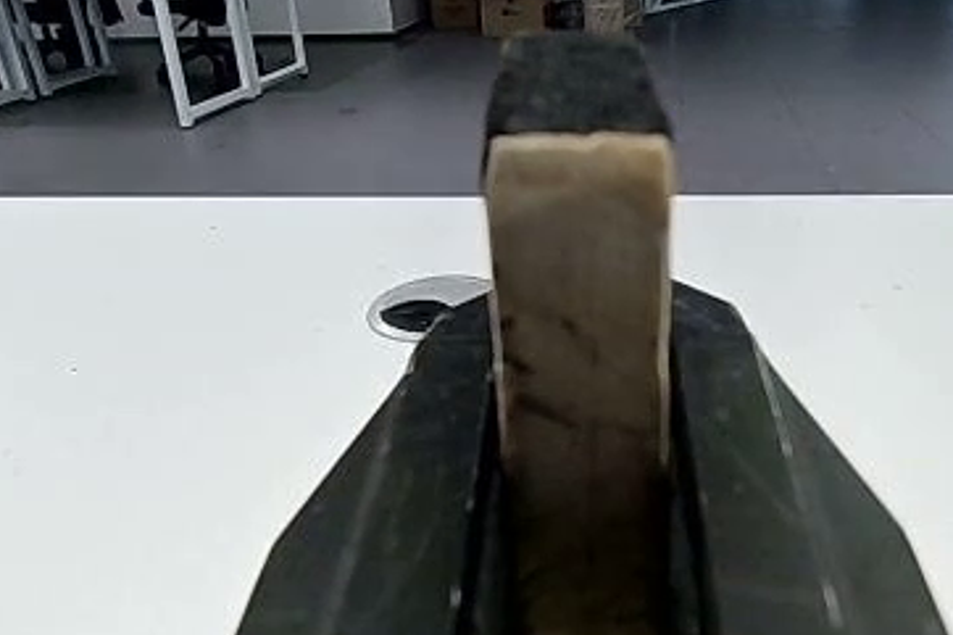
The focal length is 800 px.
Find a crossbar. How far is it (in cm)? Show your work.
Location: (580, 262)
Edge pixels: (498, 434), (669, 434)
Apparent size = 669 - 498 = 171 px
Real size ≈ 1.3 cm
Depth = focal length · real size / apparent size = 800 · 1.3 / 171 = 6.1 cm
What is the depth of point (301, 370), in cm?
26.0
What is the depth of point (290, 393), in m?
0.248
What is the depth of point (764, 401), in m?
0.068
